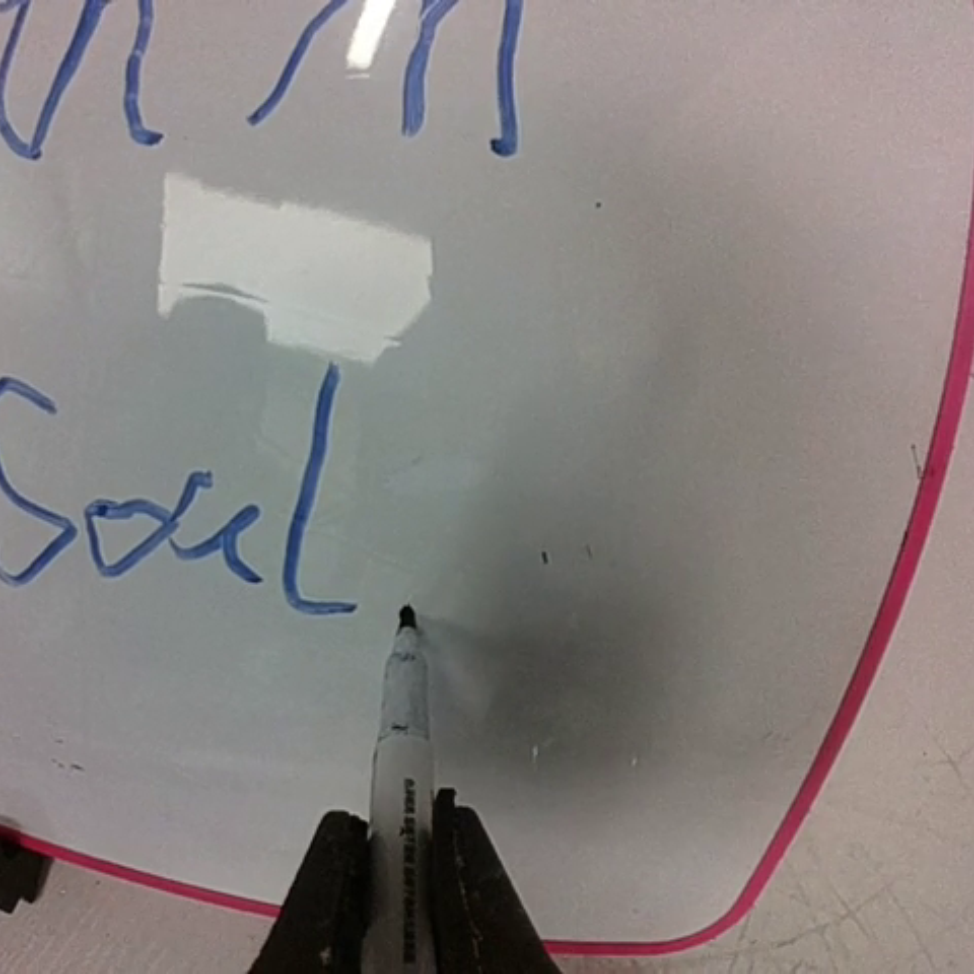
depth reading for the marker at pixel 404,711 (centimeters): 11
